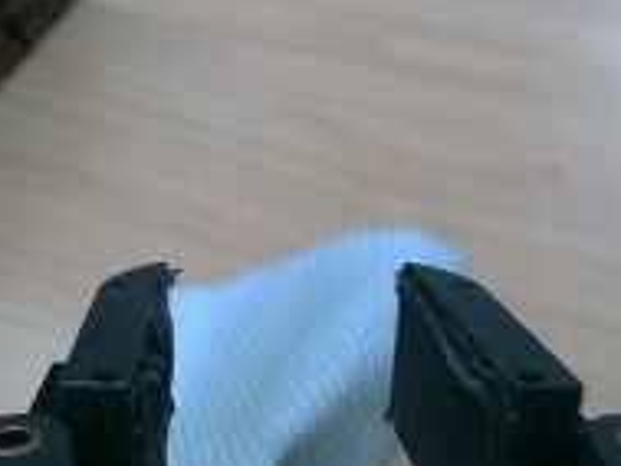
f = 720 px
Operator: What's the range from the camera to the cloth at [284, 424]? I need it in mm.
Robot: I'd say 145mm.
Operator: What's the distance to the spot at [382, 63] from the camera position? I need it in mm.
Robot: About 299mm from the camera.
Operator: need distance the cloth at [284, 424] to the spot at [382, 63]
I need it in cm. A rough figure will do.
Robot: Around 19cm.
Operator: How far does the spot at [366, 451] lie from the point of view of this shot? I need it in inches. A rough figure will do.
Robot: The camera is 6in from the spot at [366, 451].
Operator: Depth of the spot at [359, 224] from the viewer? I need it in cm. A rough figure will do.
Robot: 23cm or so.
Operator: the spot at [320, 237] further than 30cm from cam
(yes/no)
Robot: no
